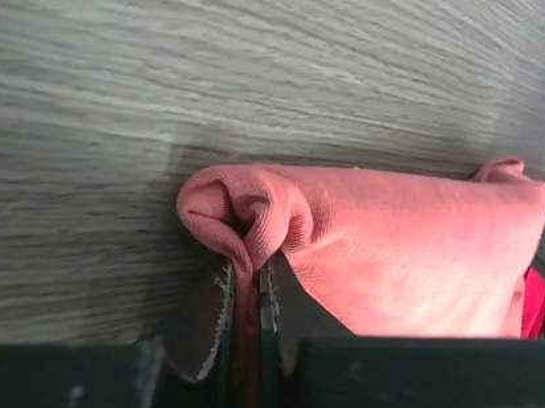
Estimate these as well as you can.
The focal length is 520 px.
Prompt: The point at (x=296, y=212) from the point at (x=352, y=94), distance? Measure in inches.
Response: 2.0 in

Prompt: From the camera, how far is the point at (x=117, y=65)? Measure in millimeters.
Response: 111 mm

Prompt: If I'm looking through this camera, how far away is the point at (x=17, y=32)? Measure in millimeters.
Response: 95 mm

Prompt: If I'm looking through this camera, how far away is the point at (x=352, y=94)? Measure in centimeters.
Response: 17.2 cm

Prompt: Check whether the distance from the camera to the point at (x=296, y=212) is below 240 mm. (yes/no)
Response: Yes

